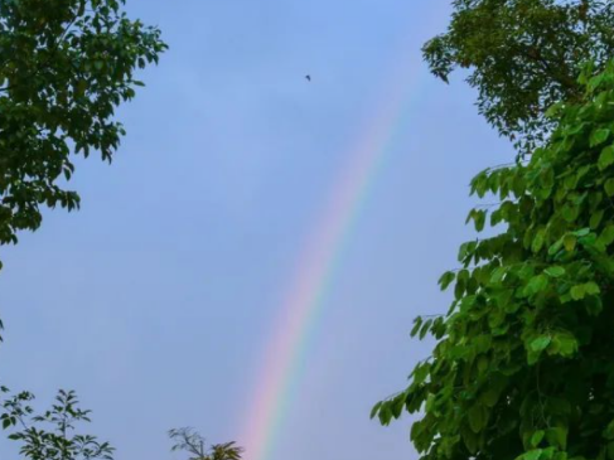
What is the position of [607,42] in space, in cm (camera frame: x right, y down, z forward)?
(553, -346, 1944)

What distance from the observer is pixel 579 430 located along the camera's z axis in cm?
695

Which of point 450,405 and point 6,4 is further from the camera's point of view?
point 6,4

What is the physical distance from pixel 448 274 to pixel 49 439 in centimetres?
823

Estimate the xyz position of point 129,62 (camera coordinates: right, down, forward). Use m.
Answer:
(-2.50, -2.36, 15.03)

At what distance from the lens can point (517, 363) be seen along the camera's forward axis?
22.5 feet

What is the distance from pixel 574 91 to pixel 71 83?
9470 mm

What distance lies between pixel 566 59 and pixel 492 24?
1.55 m

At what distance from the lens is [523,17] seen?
19263mm

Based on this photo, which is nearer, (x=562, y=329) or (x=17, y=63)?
(x=562, y=329)

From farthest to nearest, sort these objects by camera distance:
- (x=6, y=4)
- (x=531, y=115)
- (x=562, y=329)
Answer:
(x=531, y=115)
(x=6, y=4)
(x=562, y=329)

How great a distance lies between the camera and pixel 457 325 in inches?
282

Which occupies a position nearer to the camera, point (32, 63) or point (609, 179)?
point (609, 179)

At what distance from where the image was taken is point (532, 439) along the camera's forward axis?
637 cm

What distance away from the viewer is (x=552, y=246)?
22.0 ft

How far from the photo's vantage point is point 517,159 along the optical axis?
818 centimetres

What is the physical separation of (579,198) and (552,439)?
5.29 feet

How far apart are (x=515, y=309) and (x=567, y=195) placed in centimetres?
101

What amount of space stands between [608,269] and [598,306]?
0.28 metres

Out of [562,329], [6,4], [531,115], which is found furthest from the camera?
[531,115]

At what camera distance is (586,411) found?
7.02 m

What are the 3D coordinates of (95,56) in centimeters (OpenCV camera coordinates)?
(-296, -243, 1495)

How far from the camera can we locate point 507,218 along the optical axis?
7.73 meters
